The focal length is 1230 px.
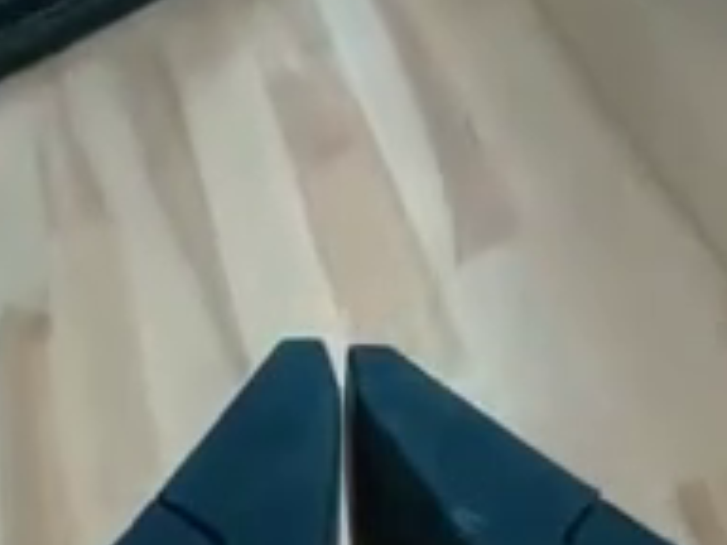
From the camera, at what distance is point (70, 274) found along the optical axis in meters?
0.620

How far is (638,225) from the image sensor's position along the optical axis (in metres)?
0.503

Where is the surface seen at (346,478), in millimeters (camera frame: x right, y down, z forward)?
(-1, 15, 93)

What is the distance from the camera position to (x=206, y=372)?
1.779ft

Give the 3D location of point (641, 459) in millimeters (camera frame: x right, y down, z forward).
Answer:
(95, 64, 444)

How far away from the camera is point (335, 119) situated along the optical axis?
2.001 ft

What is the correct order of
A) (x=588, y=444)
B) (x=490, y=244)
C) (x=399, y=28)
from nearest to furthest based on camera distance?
(x=588, y=444) < (x=490, y=244) < (x=399, y=28)

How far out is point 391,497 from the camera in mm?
85

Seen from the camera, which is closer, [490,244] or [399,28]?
[490,244]

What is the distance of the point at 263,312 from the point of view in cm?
55.0

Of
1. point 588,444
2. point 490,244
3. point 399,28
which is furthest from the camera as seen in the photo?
point 399,28

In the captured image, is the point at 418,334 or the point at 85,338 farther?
the point at 85,338

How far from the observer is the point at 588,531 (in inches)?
2.88

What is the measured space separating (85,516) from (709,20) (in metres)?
0.347

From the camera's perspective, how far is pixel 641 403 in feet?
1.497

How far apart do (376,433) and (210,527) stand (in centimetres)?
1.9

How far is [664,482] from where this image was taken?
43.6 centimetres

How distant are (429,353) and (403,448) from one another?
41.9 centimetres

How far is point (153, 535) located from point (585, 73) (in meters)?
0.515

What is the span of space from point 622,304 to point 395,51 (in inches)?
8.01

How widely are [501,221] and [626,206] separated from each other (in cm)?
5.2

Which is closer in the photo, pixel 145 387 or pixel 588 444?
pixel 588 444

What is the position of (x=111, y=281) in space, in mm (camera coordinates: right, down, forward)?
(-125, 5, 602)
